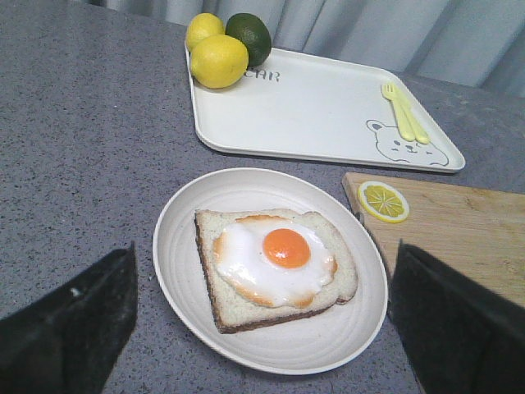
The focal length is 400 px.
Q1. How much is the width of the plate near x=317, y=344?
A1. 19.4 cm

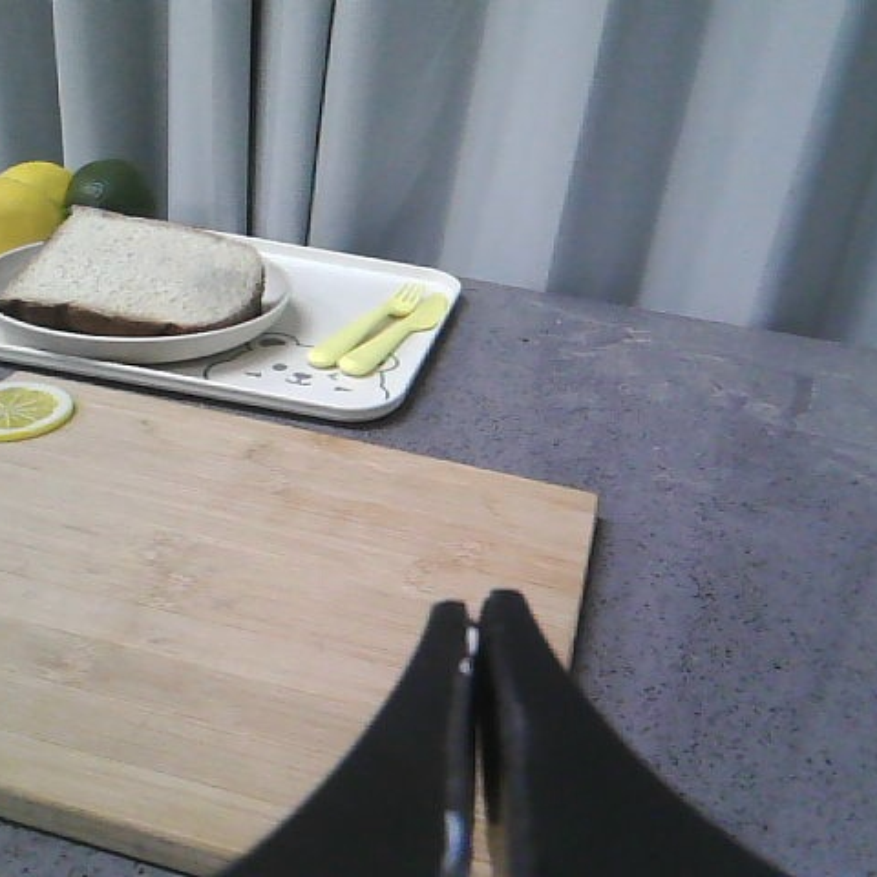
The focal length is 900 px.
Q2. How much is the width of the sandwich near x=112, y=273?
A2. 13.7 cm

